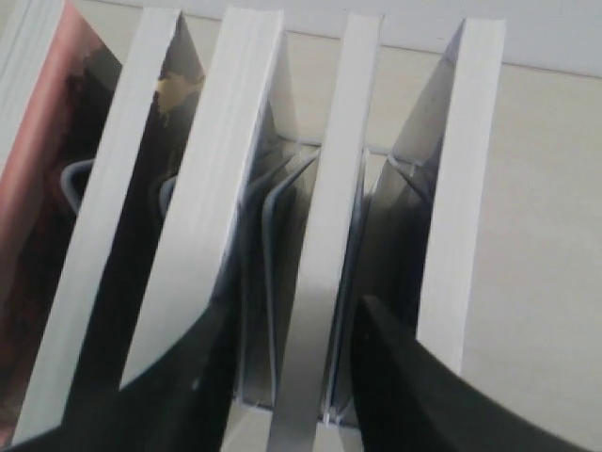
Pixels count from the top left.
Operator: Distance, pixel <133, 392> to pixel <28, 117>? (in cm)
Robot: 10.4 cm
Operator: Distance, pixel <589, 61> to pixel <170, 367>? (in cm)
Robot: 35.2 cm
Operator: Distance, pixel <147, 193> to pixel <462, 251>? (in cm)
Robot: 9.1 cm
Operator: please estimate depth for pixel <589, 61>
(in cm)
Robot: 32.3 cm
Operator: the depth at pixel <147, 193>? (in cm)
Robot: 14.0 cm
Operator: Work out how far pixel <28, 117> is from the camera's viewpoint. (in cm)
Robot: 14.1 cm
